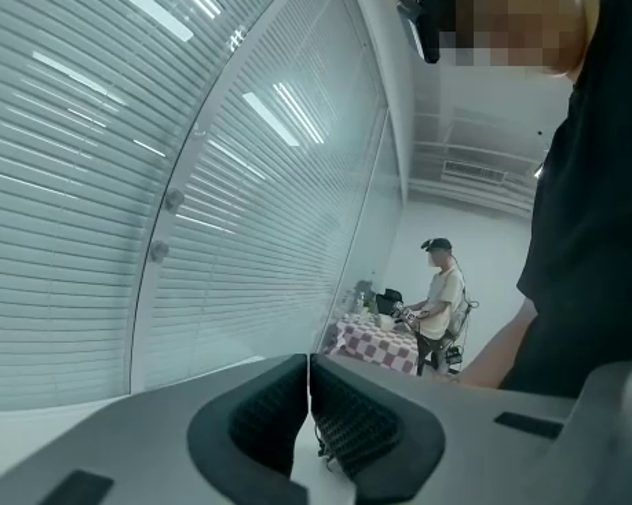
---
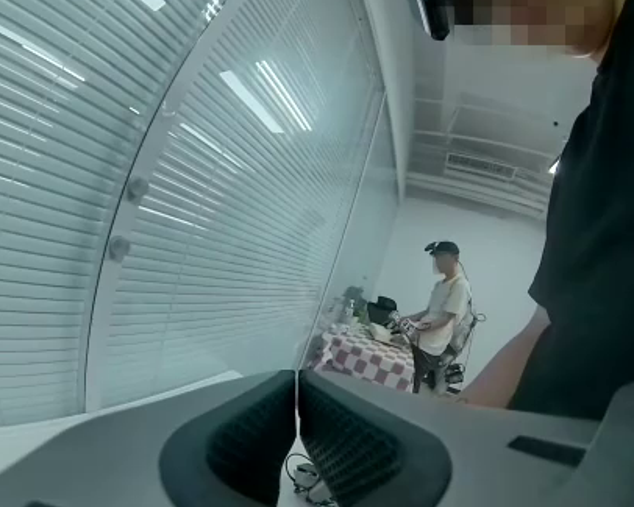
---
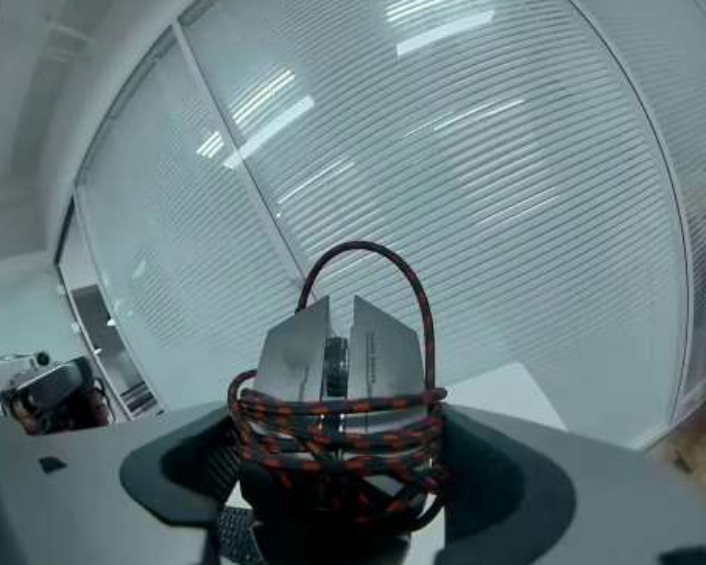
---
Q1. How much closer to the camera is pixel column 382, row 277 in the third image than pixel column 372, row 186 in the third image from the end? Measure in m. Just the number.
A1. 0.94

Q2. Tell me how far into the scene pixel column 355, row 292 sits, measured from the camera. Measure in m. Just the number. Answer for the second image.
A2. 2.35

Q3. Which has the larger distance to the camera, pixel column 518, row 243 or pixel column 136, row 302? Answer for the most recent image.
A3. pixel column 136, row 302

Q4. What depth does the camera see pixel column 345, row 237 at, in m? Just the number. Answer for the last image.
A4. 0.61

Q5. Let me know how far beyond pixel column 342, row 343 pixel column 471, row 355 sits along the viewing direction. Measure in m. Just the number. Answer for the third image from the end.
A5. 1.26

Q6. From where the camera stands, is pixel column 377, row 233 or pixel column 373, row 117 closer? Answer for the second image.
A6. pixel column 373, row 117

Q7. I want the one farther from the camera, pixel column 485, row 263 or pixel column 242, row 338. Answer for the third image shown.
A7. pixel column 242, row 338

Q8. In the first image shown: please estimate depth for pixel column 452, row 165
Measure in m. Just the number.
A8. 2.70

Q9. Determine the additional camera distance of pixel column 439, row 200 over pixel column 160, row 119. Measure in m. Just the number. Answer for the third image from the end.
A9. 3.20

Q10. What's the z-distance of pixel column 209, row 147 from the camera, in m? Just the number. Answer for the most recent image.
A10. 0.62

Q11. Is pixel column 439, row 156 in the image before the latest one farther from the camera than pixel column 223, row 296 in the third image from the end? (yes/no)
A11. Yes.

